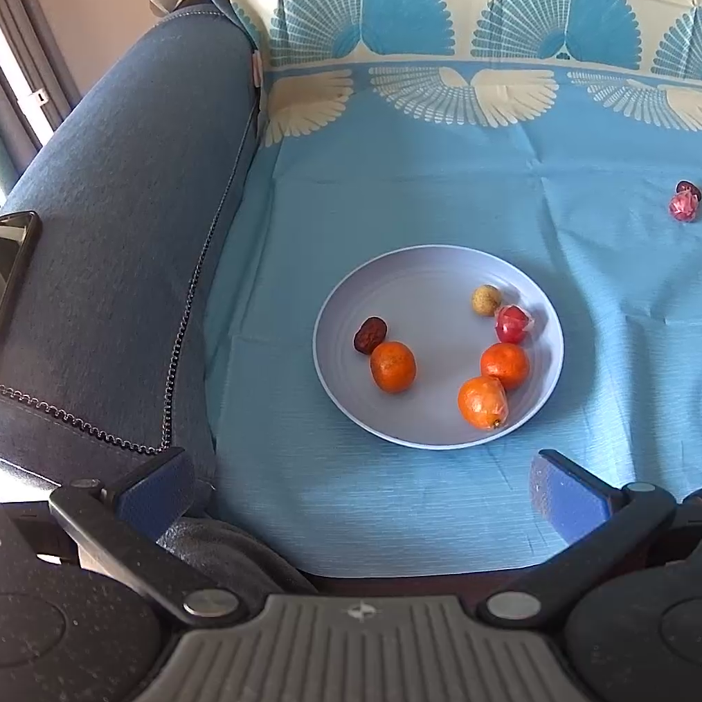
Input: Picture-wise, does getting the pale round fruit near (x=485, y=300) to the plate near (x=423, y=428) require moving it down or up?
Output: down
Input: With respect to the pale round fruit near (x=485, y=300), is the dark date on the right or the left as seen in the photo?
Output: left
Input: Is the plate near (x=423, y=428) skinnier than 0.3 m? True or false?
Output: true
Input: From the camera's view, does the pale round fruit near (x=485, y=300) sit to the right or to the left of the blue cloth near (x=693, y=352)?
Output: left
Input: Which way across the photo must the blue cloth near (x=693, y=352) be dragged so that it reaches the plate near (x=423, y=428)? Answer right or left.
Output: left
